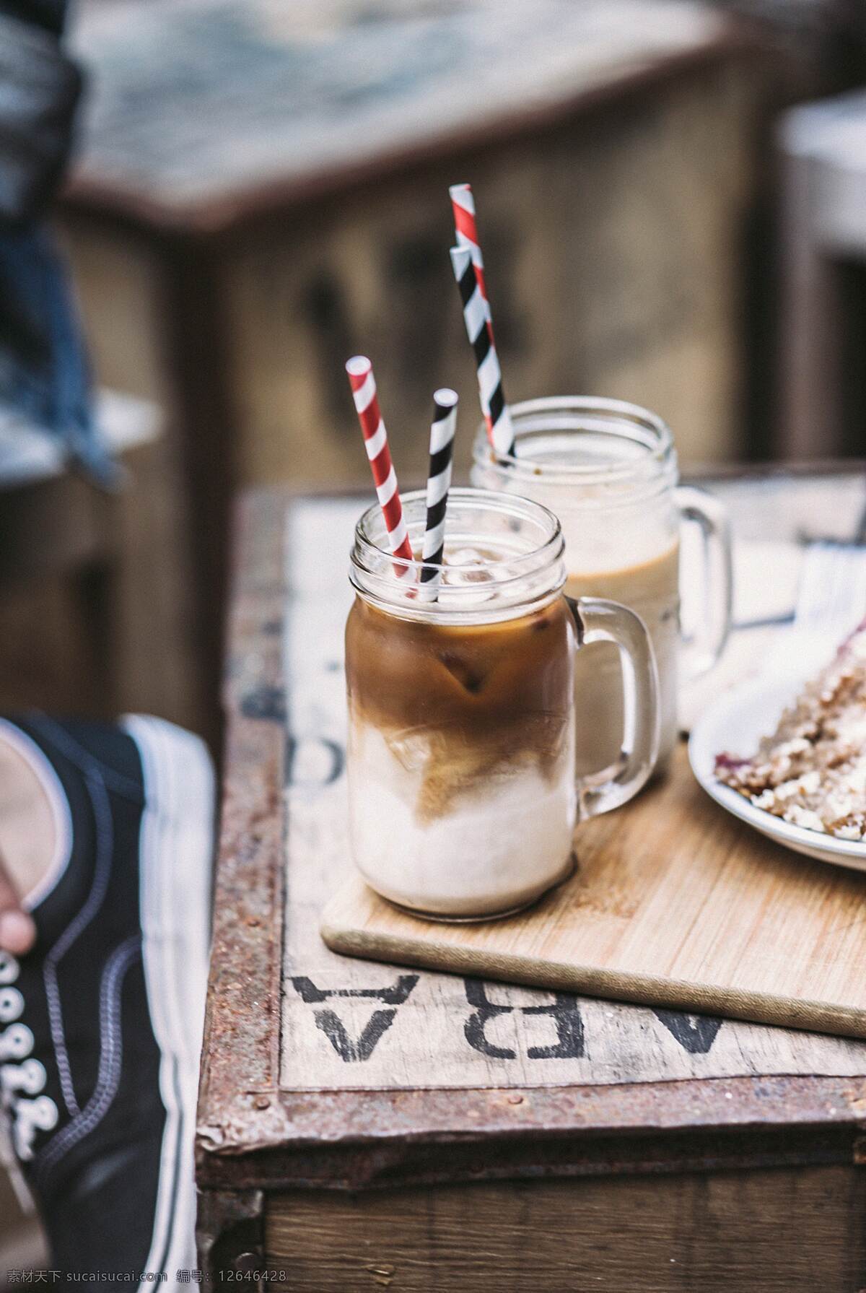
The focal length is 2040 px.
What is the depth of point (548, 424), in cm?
80.2
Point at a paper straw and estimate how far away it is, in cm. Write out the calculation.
Position in the image: (380, 458)
Edge pixels: (357, 354), (406, 577)
Size in pixels = sqrt((406 - 357)^2 + (577 - 354)^2) = 228 px
Actual size: about 7.4 cm
Distance = focal length * actual size / size in pixels = 2040 * 7.4 / 228 = 66.2 cm
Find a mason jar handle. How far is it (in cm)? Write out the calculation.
Position in the image: (633, 696)
Edge pixels: (618, 603), (626, 802)
Size in pixels = sqrt((626 - 618)^2 + (802 - 603)^2) = 199 px
Actual size: about 7.0 cm
Distance = focal length * actual size / size in pixels = 2040 * 7.0 / 199 = 71.8 cm
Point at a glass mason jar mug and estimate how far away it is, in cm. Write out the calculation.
Position in the image: (478, 710)
Edge pixels: (467, 915), (486, 493)
Size in pixels = sqrt((486 - 467)^2 + (915 - 493)^2) = 422 px
Actual size: about 14.0 cm
Distance = focal length * actual size / size in pixels = 2040 * 14.0 / 422 = 67.7 cm
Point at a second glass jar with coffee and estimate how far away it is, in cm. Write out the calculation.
Position in the image: (617, 543)
Edge pixels: (575, 395), (668, 755)
Size in pixels = sqrt((668 - 575)^2 + (755 - 395)^2) = 372 px
Actual size: about 13.6 cm
Distance = focal length * actual size / size in pixels = 2040 * 13.6 / 372 = 74.6 cm
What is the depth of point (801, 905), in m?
0.70
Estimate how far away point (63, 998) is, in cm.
81.5
